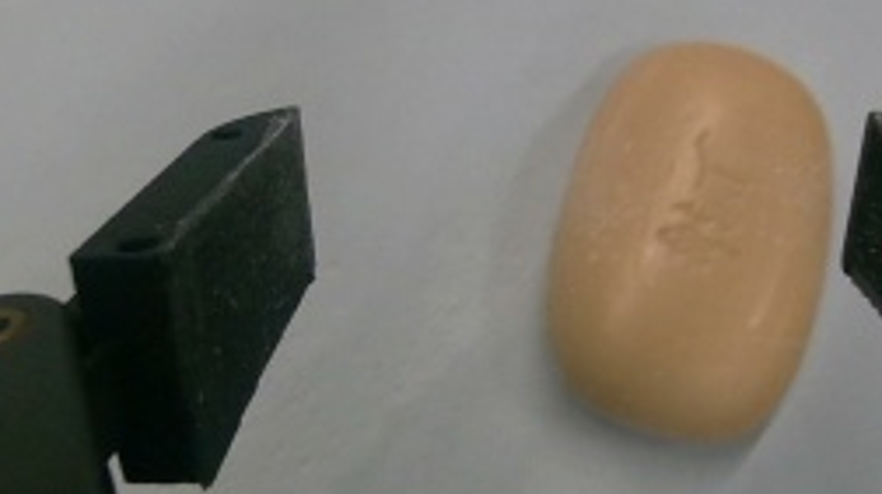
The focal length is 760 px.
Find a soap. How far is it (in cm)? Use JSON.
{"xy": [694, 239], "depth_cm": 15.7}
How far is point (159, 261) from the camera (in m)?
0.070
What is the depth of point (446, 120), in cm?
19.6
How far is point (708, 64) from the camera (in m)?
0.177
